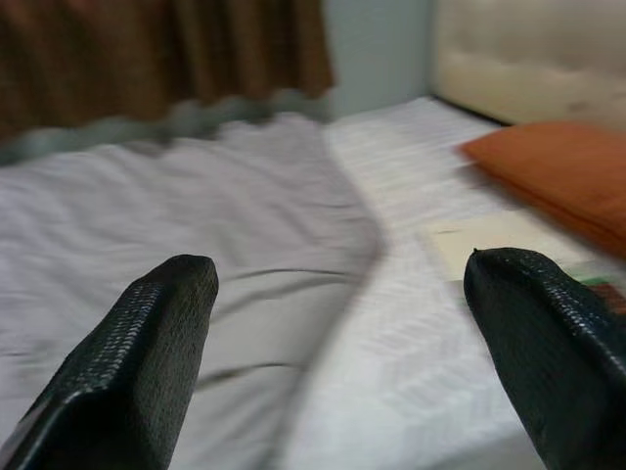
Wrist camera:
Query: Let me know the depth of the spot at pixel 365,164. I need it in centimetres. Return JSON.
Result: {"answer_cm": 90.4}
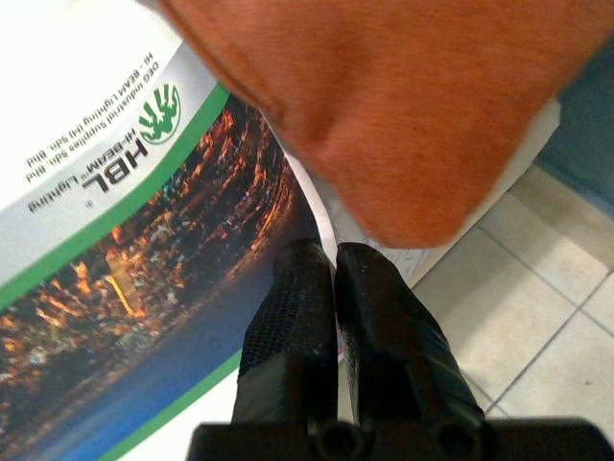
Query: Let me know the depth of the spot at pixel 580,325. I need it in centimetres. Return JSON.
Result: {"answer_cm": 56.8}
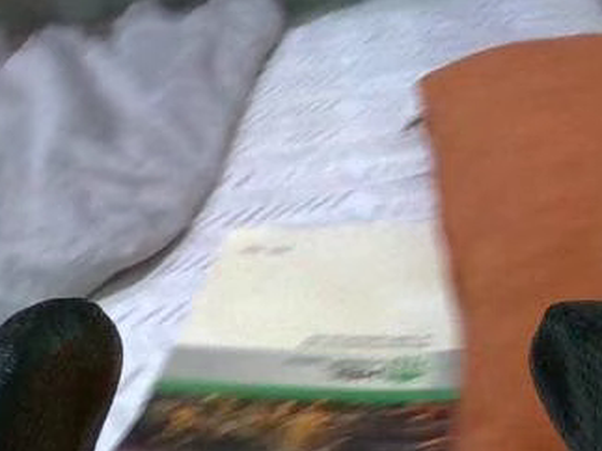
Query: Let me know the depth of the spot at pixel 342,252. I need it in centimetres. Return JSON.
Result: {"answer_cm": 58.9}
